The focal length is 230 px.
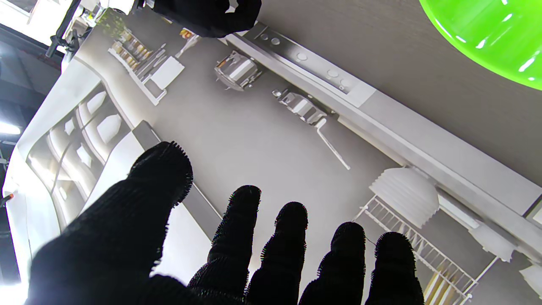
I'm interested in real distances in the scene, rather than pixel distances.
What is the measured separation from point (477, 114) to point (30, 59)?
183.80 inches

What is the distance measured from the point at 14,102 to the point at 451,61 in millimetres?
4378

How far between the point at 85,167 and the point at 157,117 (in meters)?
0.29

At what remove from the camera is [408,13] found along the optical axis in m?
0.27

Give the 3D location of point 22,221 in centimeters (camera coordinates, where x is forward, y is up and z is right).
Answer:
(78.4, -20.6, -83.7)

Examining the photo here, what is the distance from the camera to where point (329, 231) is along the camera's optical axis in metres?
0.44

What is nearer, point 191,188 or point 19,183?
point 191,188

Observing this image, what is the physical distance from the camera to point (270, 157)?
1.739 feet

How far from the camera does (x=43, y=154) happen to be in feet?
2.75

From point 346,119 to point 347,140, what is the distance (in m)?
0.05

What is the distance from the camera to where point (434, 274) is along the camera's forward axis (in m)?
0.38

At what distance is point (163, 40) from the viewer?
80.3 cm

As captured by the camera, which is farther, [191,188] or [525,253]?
[191,188]

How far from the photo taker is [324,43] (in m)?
0.49

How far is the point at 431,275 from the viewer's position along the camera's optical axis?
37.7cm

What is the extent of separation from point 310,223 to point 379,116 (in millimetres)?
262

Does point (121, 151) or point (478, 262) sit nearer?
point (478, 262)

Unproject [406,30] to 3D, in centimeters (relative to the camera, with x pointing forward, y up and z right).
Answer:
(29.2, 16.7, 18.0)

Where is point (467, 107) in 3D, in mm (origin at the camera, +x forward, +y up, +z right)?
(332, 79, 294)

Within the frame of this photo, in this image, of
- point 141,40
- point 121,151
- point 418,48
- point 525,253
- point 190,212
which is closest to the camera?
point 418,48

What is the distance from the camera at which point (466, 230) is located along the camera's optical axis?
380 mm

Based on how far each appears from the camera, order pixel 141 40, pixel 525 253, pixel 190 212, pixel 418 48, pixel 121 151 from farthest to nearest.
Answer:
pixel 141 40 > pixel 121 151 > pixel 190 212 > pixel 525 253 > pixel 418 48

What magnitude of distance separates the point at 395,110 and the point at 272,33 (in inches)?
15.48
